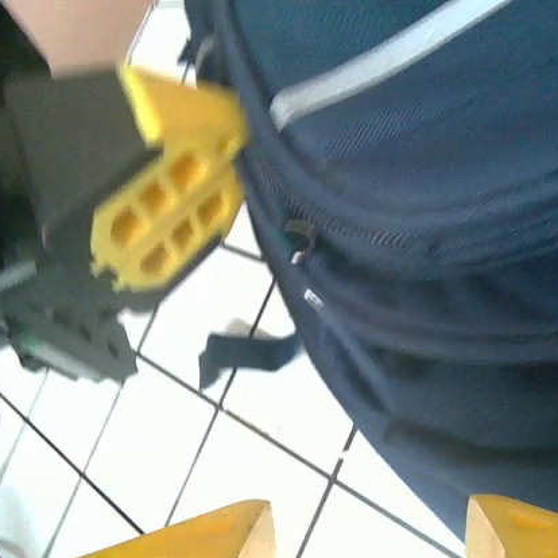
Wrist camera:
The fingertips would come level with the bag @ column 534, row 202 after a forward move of 0.03 m.
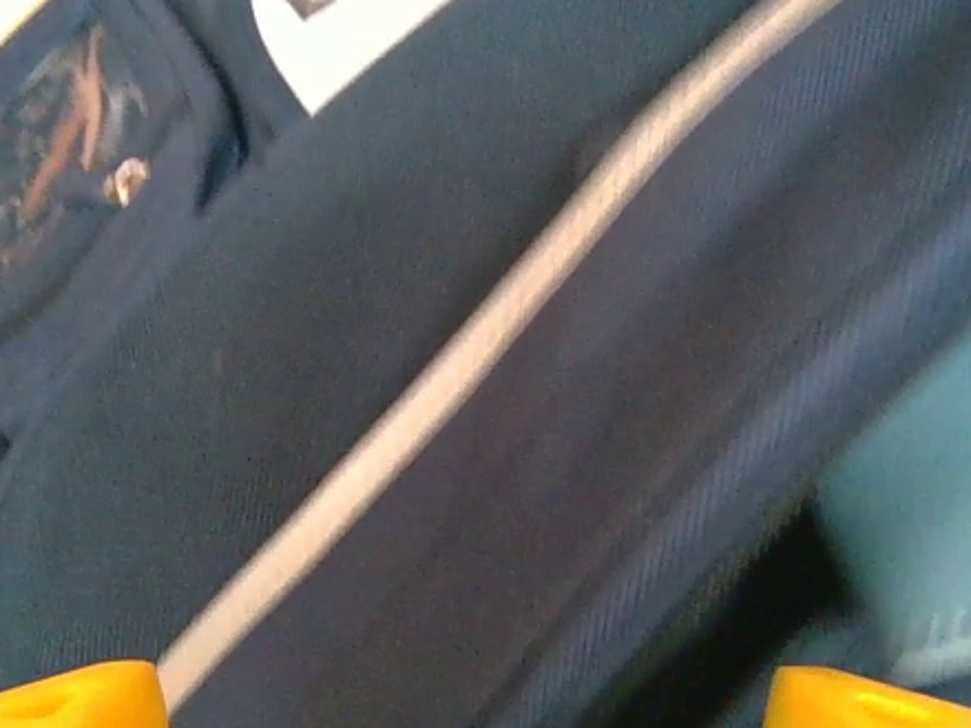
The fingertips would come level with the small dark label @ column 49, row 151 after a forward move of 0.22 m.
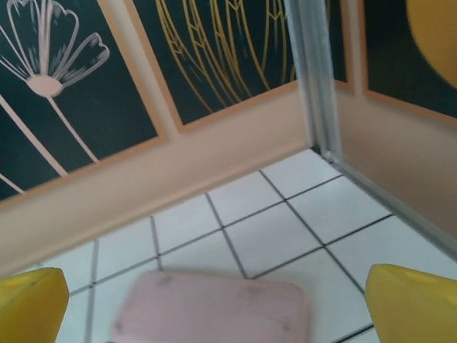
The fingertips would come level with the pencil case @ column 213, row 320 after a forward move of 0.13 m.
